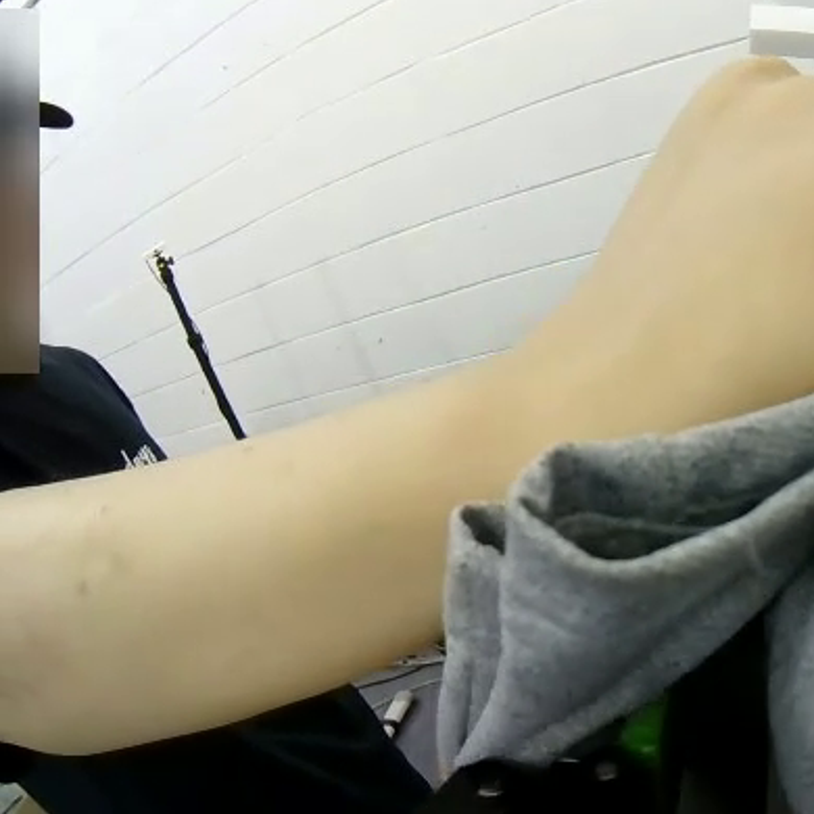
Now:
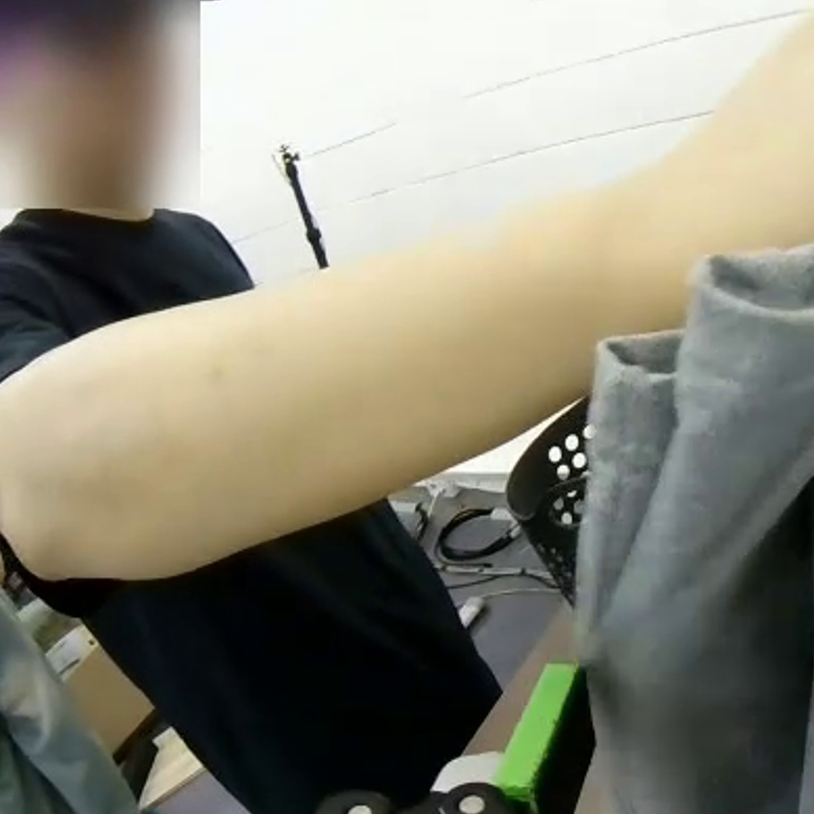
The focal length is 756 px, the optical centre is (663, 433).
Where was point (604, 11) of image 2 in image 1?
[466, 81]
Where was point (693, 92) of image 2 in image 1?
[563, 155]
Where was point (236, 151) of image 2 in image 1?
[112, 256]
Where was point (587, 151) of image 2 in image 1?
[462, 226]
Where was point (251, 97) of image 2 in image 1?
[121, 199]
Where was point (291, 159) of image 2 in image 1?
[165, 264]
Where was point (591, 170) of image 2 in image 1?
[468, 244]
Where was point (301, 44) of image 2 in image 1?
[167, 141]
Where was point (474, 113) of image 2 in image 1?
[345, 198]
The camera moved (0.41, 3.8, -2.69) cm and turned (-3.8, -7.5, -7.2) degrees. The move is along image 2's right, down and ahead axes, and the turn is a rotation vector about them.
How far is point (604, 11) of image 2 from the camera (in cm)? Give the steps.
In image 1: (466, 81)
Lens distortion: too large to triangulate
Depth ≈ 165.7 cm
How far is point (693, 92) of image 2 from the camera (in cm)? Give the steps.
In image 1: (563, 155)
Lens distortion: too large to triangulate
Depth ≈ 169.3 cm
